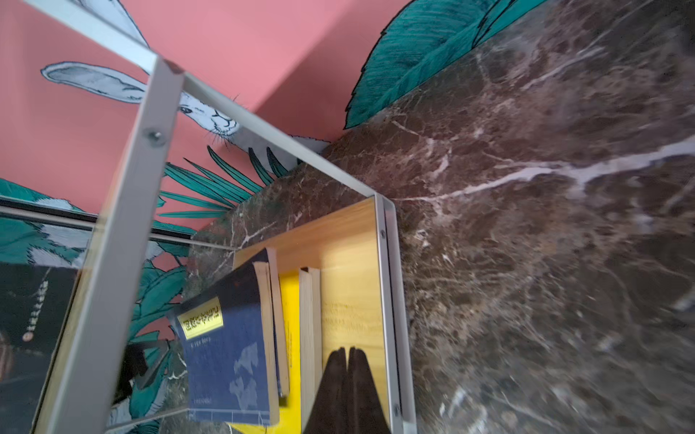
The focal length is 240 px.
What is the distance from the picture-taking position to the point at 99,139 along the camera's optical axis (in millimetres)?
368

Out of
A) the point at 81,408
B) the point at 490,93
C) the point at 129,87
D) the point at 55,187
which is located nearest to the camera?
the point at 81,408

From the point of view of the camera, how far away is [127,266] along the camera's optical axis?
84 millimetres

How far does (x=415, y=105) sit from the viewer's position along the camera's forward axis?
265mm

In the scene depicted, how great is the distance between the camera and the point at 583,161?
0.162 meters

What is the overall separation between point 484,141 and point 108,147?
52.6 centimetres

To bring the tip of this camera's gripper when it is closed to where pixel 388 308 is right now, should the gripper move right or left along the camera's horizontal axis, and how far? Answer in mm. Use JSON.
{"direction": "right", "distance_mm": 37}

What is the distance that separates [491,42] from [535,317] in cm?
22.3

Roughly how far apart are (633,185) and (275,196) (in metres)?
0.409

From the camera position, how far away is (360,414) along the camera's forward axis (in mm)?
61

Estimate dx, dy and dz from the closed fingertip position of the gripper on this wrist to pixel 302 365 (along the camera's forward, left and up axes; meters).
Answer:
(0.112, 0.034, -0.061)

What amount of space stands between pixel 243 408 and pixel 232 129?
321 millimetres

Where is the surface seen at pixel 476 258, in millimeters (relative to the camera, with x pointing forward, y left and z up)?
(194, -105, -25)

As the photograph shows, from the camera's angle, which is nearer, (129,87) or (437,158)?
(437,158)

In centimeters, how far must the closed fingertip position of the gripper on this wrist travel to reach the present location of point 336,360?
0.6

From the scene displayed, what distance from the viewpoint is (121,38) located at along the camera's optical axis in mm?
100

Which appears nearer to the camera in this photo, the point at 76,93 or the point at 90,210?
the point at 76,93

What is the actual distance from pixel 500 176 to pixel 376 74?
0.568 feet

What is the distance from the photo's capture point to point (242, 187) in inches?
19.62

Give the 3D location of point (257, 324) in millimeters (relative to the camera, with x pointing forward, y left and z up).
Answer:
(207, 74, -79)

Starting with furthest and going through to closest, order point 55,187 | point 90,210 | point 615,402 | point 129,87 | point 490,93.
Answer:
point 90,210 > point 55,187 > point 129,87 > point 490,93 > point 615,402

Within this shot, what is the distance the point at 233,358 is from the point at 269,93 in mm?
275

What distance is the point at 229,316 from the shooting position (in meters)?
0.239

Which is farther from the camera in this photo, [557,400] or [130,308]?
[557,400]

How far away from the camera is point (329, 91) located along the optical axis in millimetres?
298

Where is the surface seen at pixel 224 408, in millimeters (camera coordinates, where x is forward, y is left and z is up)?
(212, 104, -150)

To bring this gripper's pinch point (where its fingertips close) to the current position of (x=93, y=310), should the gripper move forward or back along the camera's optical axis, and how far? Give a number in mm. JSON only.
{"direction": "back", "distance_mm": 18}
